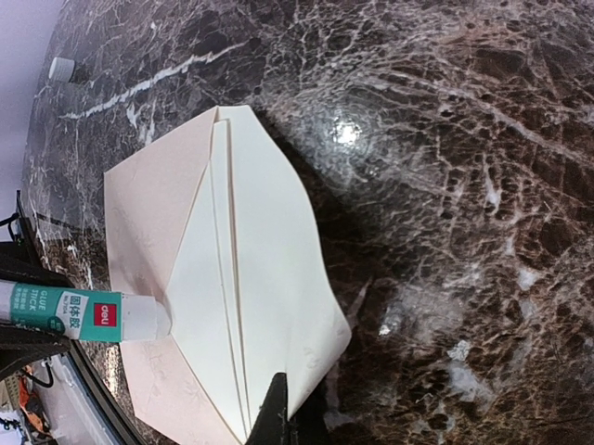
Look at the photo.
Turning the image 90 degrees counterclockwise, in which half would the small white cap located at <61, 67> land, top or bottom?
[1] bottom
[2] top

1

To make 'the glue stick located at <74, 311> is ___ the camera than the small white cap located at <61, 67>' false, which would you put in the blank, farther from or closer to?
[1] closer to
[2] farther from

2

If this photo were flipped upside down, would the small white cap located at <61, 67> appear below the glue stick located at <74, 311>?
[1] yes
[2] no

1

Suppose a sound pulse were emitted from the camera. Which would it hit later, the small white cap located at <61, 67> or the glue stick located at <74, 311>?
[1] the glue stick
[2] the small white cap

2

